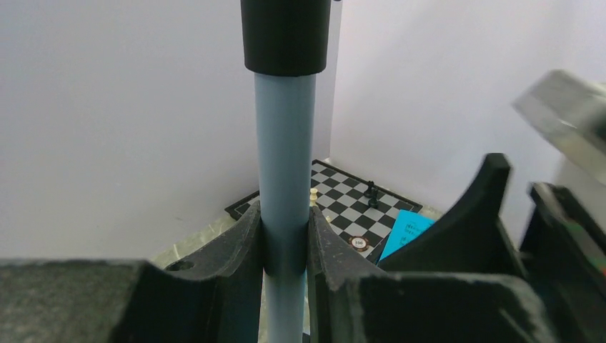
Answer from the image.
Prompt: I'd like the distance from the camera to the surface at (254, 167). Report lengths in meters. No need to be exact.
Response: 0.71 m.

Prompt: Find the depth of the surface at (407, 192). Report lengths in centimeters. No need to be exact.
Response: 81 cm.

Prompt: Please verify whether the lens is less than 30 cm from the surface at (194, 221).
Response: No.

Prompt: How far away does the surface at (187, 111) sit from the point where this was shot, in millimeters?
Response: 536 mm.

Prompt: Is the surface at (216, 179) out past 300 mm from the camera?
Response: Yes.

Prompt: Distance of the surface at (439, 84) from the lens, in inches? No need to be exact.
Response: 26 in.

